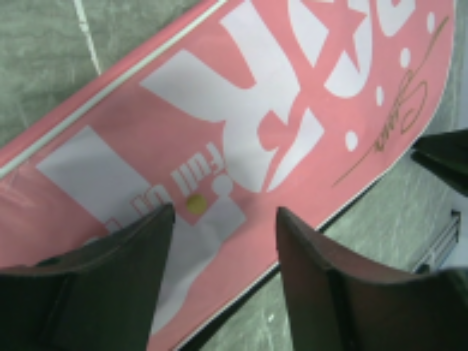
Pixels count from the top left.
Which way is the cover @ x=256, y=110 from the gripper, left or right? Right.
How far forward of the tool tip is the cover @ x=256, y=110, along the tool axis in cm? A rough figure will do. Roughly 6 cm.
